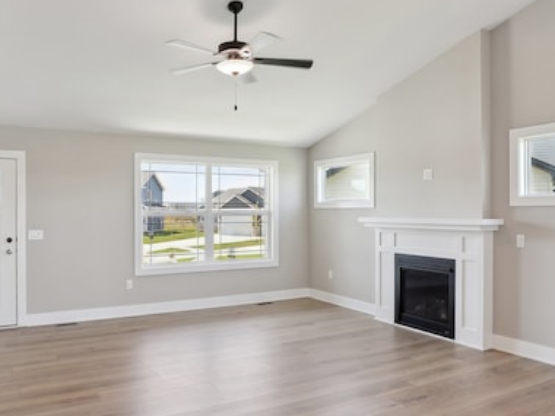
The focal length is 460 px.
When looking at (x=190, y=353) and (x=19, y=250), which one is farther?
(x=19, y=250)

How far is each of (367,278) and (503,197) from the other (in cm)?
215

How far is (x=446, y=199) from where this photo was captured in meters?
5.01

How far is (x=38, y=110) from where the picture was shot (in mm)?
4988

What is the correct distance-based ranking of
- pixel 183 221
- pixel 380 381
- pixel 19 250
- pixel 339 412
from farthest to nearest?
pixel 183 221, pixel 19 250, pixel 380 381, pixel 339 412

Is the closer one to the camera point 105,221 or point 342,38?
point 342,38

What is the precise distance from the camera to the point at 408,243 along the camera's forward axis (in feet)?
17.7

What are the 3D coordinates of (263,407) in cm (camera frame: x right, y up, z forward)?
(-10, -139, 312)

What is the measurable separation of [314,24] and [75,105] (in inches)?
108

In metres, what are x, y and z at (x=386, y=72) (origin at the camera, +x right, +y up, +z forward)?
(1.19, 1.50, 5.27)

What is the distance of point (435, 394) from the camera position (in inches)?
135

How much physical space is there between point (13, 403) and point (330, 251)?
4.73 metres

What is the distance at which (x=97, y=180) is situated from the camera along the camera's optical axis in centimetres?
573

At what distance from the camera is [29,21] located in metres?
3.54

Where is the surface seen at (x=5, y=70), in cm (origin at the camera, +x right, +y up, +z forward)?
(-254, 127, 416)

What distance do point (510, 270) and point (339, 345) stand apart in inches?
70.6

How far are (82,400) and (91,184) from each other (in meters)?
3.19

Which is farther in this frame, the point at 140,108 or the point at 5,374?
the point at 140,108

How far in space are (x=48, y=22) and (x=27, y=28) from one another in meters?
0.20

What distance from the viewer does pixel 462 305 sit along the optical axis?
4787mm

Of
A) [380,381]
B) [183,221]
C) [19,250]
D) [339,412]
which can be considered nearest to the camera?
[339,412]

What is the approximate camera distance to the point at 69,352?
428cm

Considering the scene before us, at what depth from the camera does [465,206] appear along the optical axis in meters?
4.80
